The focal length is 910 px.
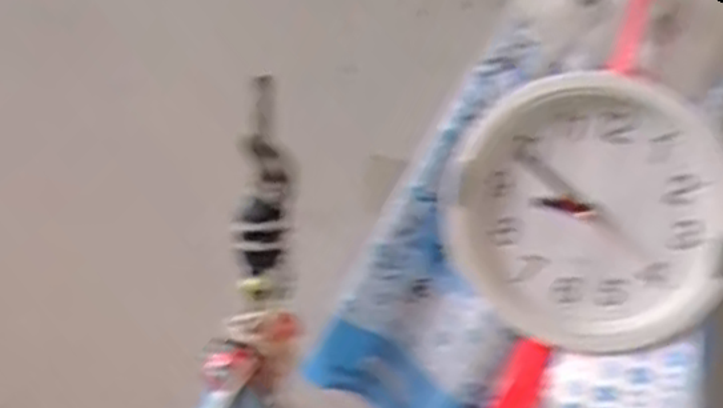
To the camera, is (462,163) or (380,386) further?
(380,386)

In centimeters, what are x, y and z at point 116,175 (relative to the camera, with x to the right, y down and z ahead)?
(-19.5, -2.3, 72.7)

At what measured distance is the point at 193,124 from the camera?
2.616ft

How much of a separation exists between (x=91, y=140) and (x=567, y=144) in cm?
34.3

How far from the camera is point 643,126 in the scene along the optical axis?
49.2cm

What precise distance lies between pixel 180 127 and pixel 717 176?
45.7 centimetres

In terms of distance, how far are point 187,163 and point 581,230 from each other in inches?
16.57

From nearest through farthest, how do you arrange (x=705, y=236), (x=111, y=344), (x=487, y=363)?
1. (x=705, y=236)
2. (x=487, y=363)
3. (x=111, y=344)

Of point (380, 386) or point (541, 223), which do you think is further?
point (380, 386)

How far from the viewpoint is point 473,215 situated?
1.734 feet

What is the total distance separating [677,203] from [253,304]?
240 millimetres

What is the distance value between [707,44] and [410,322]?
24.3 centimetres

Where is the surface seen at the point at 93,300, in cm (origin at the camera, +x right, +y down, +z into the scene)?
(-24.1, 8.7, 82.2)

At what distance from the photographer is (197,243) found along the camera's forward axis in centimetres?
90.6

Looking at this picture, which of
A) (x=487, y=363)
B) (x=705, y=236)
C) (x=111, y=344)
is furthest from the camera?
(x=111, y=344)

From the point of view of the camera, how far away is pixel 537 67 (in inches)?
21.39

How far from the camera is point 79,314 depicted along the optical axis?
2.691 ft

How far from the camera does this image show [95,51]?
611mm

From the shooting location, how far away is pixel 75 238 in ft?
2.39

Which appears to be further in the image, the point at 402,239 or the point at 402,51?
the point at 402,51

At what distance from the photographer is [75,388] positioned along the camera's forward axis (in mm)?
901

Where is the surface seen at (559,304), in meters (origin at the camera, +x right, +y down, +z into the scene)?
(0.117, 0.059, 0.531)

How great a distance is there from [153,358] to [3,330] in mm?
228
